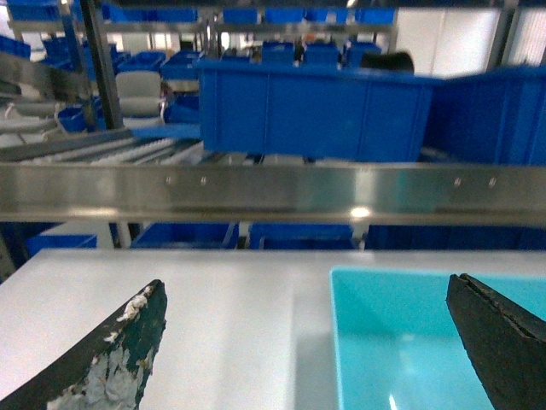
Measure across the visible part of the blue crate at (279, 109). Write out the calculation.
True size ≈ 43.9 cm
Edge pixels: (200, 104), (426, 119)
Size in pixels = √((426 - 200)² + (119 - 104)²) = 226 px
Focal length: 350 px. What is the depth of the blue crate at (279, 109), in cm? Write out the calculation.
Depth = focal length · true size / size in pixels = 350 · 43.9 / 226 = 68.0 cm
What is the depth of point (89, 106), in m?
1.272
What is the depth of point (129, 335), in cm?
7.8
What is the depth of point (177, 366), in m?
0.414
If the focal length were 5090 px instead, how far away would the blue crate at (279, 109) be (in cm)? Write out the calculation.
Depth = focal length · true size / size in pixels = 5090 · 43.9 / 226 = 988.7 cm
